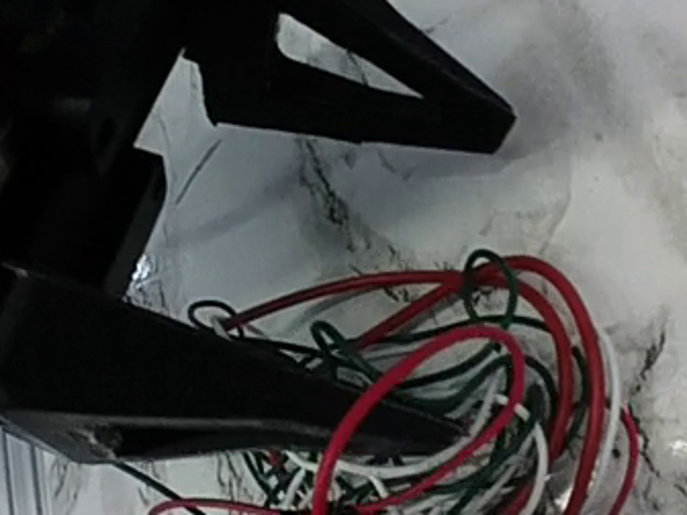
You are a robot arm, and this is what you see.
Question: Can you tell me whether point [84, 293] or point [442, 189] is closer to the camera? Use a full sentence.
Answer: Between point [84, 293] and point [442, 189], the one closer to the camera is point [84, 293].

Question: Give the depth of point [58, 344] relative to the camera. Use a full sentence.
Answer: In this image, the depth of point [58, 344] is roughly 93 mm.

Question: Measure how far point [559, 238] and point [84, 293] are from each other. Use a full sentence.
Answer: The 3D distance between point [559, 238] and point [84, 293] comes to 111 mm.

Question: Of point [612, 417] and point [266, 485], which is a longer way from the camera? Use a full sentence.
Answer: Seen from the camera, of point [612, 417] and point [266, 485] the further one is point [266, 485].

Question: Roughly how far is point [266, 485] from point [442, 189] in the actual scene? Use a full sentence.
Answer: The direct distance between point [266, 485] and point [442, 189] works out to 100 mm.

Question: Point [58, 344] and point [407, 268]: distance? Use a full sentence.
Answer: A string stretched from point [58, 344] to point [407, 268] would measure 110 mm.

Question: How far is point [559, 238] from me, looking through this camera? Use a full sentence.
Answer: The distance from the camera to point [559, 238] is 163 mm.

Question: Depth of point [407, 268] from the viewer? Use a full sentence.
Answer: The picture puts point [407, 268] at a depth of 187 mm.

